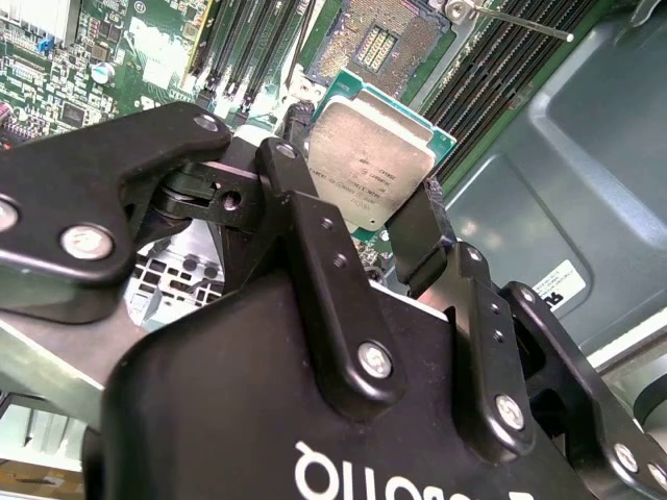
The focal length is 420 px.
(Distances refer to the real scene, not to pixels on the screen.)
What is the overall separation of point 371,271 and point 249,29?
0.576 feet

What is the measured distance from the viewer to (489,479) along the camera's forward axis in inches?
2.76

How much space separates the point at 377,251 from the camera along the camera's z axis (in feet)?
0.988

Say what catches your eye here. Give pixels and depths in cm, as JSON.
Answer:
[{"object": "chip", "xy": [369, 155], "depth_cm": 14.2}, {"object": "socket", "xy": [377, 47], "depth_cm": 20.9}]

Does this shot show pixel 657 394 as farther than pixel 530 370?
Yes

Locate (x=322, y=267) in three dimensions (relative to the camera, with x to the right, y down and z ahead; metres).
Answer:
(-0.002, 0.004, 0.078)

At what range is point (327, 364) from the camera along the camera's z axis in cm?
6.6

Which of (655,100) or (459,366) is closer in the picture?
(459,366)

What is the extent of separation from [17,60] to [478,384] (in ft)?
0.870

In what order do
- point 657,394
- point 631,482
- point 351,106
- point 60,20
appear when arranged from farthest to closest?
1. point 657,394
2. point 60,20
3. point 351,106
4. point 631,482

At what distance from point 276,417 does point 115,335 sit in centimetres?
2.9

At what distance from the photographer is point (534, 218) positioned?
0.198 m

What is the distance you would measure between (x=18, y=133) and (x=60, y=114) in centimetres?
3.0

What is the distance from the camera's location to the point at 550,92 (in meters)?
0.224

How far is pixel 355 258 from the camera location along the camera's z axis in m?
0.087

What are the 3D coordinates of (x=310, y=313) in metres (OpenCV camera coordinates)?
(-0.004, 0.012, 0.075)

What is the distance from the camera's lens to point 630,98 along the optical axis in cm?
17.9

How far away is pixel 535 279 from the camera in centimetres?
18.4
